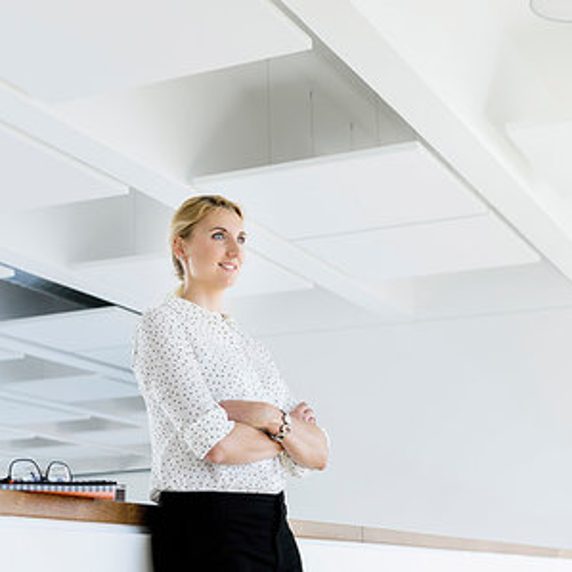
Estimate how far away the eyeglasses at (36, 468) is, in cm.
234.1
